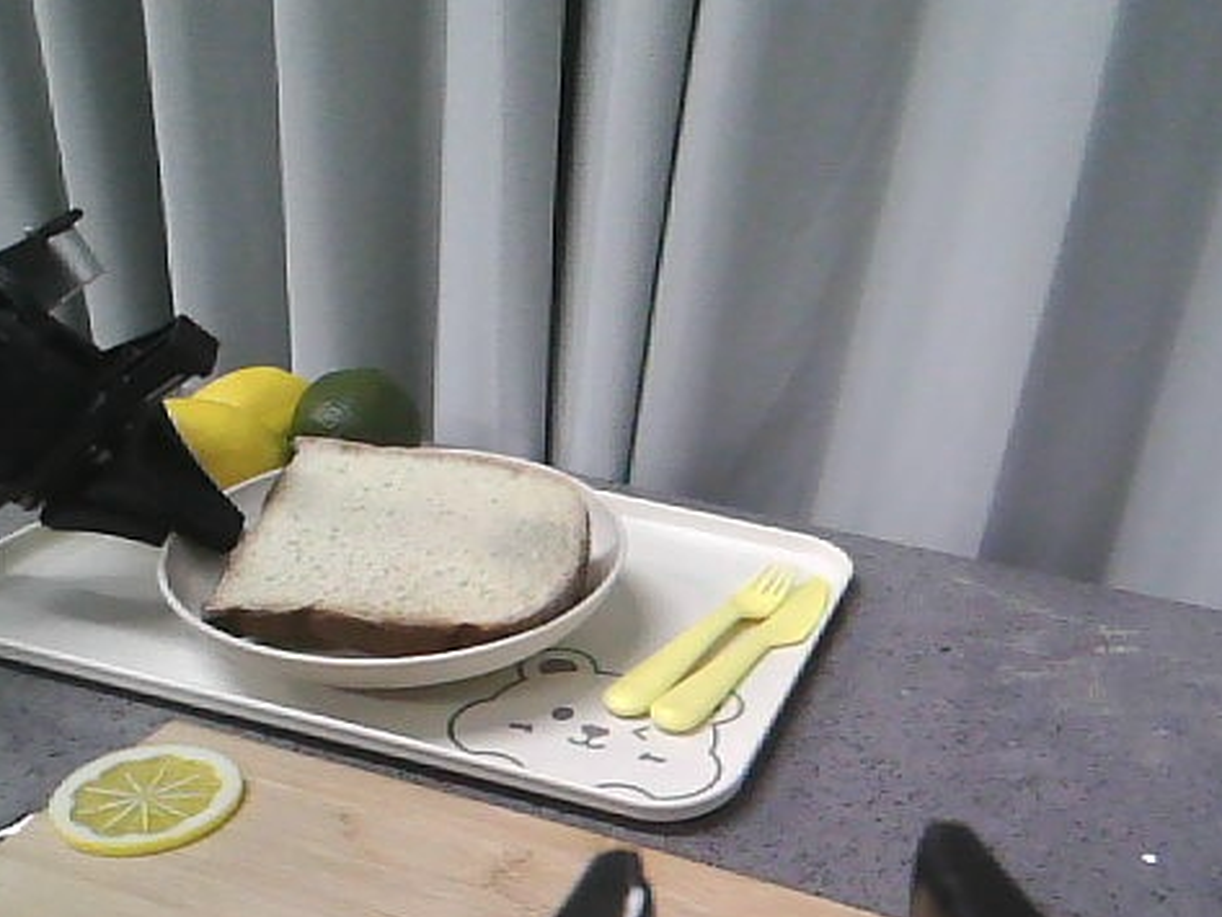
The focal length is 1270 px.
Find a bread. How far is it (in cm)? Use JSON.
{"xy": [391, 551], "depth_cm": 54.3}
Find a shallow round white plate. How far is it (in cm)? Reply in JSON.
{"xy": [189, 569], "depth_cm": 54.9}
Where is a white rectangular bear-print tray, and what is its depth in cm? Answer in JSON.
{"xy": [68, 603], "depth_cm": 57.4}
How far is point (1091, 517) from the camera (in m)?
0.765
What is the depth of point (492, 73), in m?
0.682
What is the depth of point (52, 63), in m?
0.768
